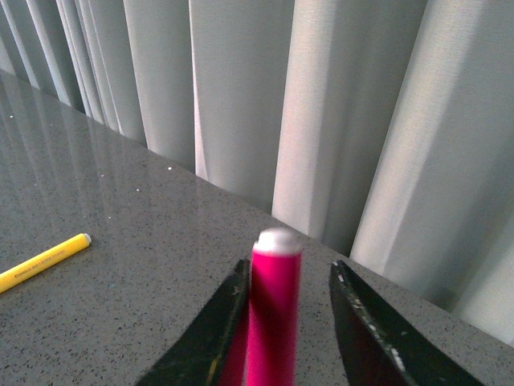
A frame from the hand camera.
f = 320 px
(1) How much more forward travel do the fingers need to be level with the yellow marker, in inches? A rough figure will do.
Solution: ~6 inches
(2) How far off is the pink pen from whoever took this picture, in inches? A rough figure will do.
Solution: ~4 inches
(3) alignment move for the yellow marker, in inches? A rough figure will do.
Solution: left: 9 inches, then down: 6 inches
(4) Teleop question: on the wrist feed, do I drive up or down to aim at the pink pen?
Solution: up
